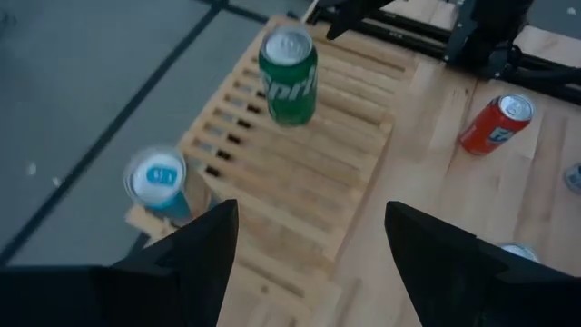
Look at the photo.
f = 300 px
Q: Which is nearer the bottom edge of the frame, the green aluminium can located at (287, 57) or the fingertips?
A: The fingertips are nearer the bottom of the frame than the green aluminium can located at (287, 57).
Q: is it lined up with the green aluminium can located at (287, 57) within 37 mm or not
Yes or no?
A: no
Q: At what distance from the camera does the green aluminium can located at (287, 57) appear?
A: About 300 mm from the camera.
